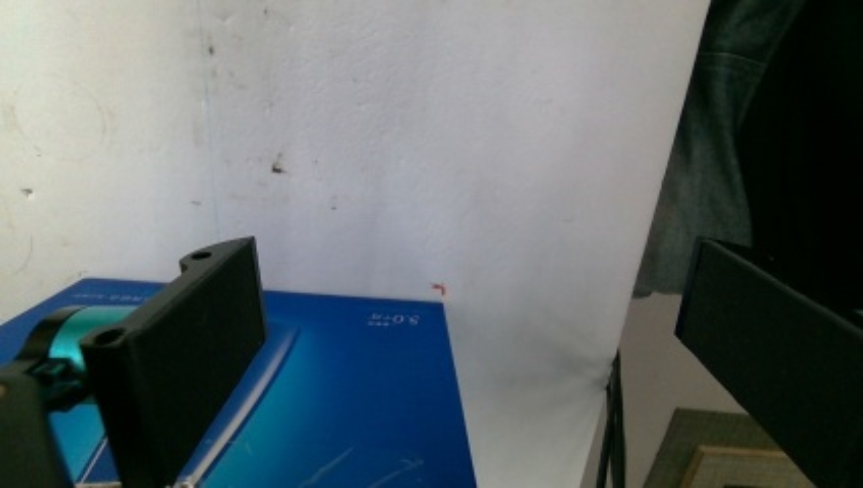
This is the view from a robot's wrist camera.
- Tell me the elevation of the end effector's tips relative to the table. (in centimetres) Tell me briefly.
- The drop is 18.4 centimetres.
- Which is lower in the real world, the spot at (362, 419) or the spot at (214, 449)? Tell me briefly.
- It's the spot at (362, 419).
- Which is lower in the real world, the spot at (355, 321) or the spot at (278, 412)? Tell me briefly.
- The spot at (355, 321) is lower.
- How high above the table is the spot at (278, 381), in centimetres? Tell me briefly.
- Its height is 10.0 centimetres.
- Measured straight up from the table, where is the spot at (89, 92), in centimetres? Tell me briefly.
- It's 0.0 centimetres up.
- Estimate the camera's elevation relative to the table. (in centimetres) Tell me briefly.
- It's 28.8 centimetres up.
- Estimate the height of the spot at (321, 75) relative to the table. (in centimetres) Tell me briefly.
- Its height is 0.0 centimetres.
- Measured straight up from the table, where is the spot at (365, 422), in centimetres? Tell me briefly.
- Its height is 12.6 centimetres.
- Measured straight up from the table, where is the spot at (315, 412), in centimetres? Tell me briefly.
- It's 12.0 centimetres up.
